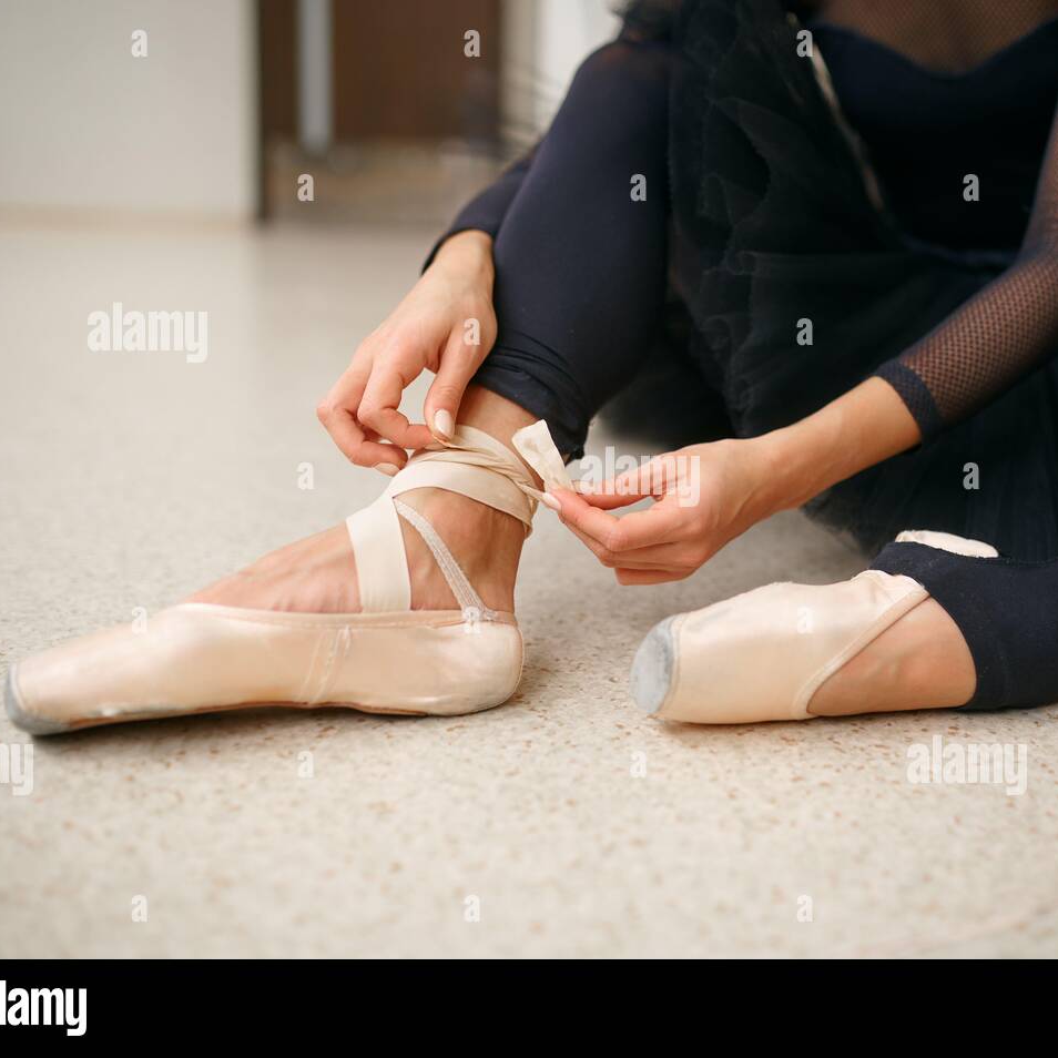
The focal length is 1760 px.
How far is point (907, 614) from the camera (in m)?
0.806
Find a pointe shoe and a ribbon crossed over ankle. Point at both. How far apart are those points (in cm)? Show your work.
Pointe shoe: at (316, 642), depth ≈ 78.3 cm
Ribbon crossed over ankle: at (450, 475), depth ≈ 81.6 cm
Difference across the image ≈ 9.4 cm
Depth difference = 81.6 - 78.3 = 3.3 cm
Straight-line distance = sqrt(difference across the image^2 + depth difference^2) = sqrt(9.4^2 + 3.3^2) = 10.0 cm
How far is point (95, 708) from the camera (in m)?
0.756
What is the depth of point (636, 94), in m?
0.937
